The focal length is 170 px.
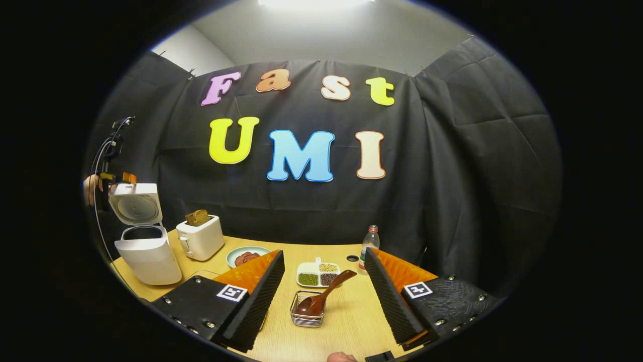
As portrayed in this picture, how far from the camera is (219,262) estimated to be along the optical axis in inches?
18.95

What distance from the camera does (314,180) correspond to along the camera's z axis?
0.85 metres

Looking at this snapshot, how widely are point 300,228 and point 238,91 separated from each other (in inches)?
41.43

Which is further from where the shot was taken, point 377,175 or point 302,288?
point 377,175

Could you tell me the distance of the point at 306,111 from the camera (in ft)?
2.77

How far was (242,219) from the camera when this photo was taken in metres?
0.84

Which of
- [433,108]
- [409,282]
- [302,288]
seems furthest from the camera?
[433,108]

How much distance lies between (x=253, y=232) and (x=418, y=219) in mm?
931

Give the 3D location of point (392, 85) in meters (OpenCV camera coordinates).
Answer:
(0.501, -0.801, 0.878)

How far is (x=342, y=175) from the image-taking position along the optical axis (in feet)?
2.79

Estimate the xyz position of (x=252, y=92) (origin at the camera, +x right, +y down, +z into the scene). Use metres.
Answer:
(-0.450, -0.661, 0.805)

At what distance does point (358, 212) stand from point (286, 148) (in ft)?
1.82

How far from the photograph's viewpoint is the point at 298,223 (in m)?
0.85

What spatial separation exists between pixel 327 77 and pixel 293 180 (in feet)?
2.63

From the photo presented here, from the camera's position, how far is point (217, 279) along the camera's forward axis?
0.233 ft

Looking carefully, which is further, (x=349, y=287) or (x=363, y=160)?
(x=363, y=160)

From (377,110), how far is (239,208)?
1064 mm

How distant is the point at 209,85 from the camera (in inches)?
29.82

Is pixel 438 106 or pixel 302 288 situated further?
pixel 438 106

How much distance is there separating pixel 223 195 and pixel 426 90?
1563mm

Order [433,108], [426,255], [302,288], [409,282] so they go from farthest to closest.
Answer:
1. [433,108]
2. [426,255]
3. [302,288]
4. [409,282]

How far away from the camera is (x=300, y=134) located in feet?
2.77

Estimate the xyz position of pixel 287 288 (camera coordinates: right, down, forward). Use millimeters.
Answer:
(-114, 383, 409)
